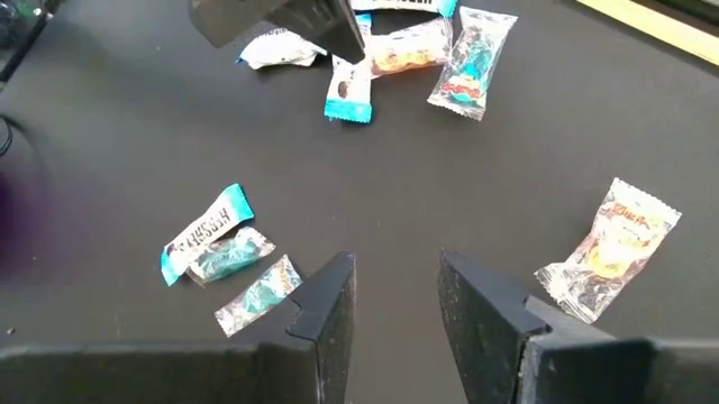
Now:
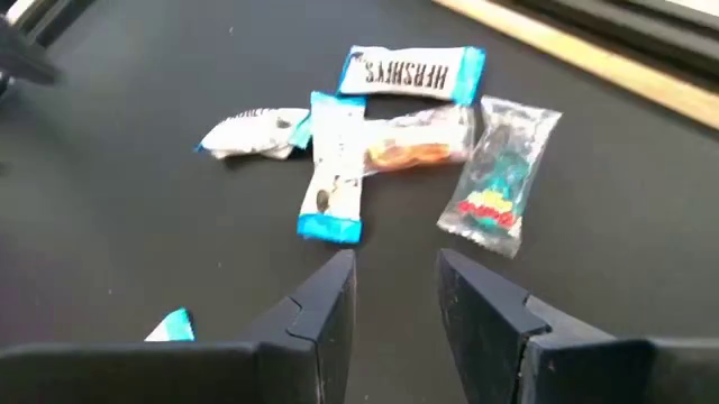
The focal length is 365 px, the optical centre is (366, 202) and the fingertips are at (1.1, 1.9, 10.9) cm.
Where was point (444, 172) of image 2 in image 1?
[431, 68]
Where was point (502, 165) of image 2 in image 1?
[473, 56]
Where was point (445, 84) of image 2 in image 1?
[432, 0]
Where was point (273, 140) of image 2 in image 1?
[300, 51]
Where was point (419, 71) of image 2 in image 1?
out of view
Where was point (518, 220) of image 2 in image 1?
[484, 94]
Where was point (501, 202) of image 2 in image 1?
[472, 82]
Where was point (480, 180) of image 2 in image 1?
[457, 68]
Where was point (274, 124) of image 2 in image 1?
[300, 37]
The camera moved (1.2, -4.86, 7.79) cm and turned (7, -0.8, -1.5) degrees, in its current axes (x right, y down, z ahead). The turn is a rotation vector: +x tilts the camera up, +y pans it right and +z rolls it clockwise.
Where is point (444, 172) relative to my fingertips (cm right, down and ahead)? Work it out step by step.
Same point in image 1: (431, 68)
Lens distortion: small
Without the rotation = (431, 68) rotated by (-7, 0.8, 1.5) degrees = (437, 118)
Parallax in y = 118 - 172 = -54 px
Pixels from centre = 118 - 202 = -84 px
Depth = (focal length × move down - pixels from centre × move ahead) / parallax = (365 × (-4.86) - (-84) × 7.79) / (-54) = (-1773.9 - (-654.36)) / (-54) = -1119.54 / (-54) = 20.7 cm
Right of the camera = (x - centre x) × depth / focal length = (444 - 366) × 20.7 / 365 = 4.4 cm
Down from the camera = (y - centre y) × depth / focal length = (172 - 202) × 20.7 / 365 = -1.7 cm
From the fingertips = (right, down, depth) - fingertips = (4.4, -1.7, 20.7) - (1.1, 1.9, 10.9) = (3.3, -3.6, 9.8) cm
Would the fingertips close on that exact spot? no
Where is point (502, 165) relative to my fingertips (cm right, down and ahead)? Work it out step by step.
Same point in image 1: (473, 56)
Lens distortion: small
Without the rotation = (473, 56) rotated by (-7, 0.8, 1.5) degrees = (477, 108)
Parallax in y = 108 - 165 = -57 px
Pixels from centre = 108 - 202 = -94 px
Depth = (focal length × move down - pixels from centre × move ahead) / parallax = (365 × (-4.86) - (-94) × 7.79) / (-57) = (-1773.9 - (-732.26)) / (-57) = -1041.64 / (-57) = 18.3 cm
Right of the camera = (x - centre x) × depth / focal length = (502 - 366) × 18.3 / 365 = 6.8 cm
Down from the camera = (y - centre y) × depth / focal length = (165 - 202) × 18.3 / 365 = -1.9 cm
From the fingertips = (right, down, depth) - fingertips = (6.8, -1.9, 18.3) - (1.1, 1.9, 10.9) = (5.7, -3.8, 7.4) cm
Would the fingertips close on that exact spot? no
